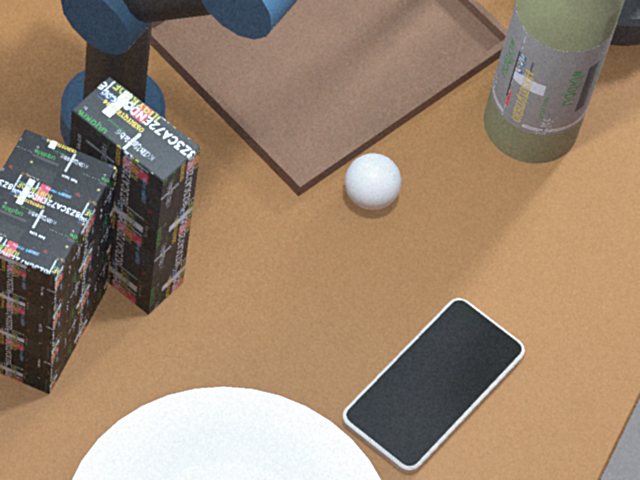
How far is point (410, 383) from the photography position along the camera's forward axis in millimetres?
1967

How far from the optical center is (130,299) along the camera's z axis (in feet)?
6.512

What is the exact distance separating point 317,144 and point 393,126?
0.202 ft

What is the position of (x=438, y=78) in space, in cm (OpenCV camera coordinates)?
(9.4, -12.8, 212.0)

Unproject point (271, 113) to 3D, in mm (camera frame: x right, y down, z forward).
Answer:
(-38, -98, 2085)

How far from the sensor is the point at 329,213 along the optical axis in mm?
2046

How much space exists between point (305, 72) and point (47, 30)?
0.205 metres

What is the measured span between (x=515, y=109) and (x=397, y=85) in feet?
0.374

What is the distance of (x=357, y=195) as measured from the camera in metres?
2.026

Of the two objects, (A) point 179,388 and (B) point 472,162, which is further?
(B) point 472,162

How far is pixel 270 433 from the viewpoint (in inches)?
75.90

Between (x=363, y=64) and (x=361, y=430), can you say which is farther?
(x=363, y=64)

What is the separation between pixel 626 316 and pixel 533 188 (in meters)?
0.129

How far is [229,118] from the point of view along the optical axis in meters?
2.071

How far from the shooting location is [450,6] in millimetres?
2159

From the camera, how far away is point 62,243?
5.938ft

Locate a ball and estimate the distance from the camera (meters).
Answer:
(373, 181), 2.019 meters

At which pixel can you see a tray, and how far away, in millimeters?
(330, 74), 2111 millimeters
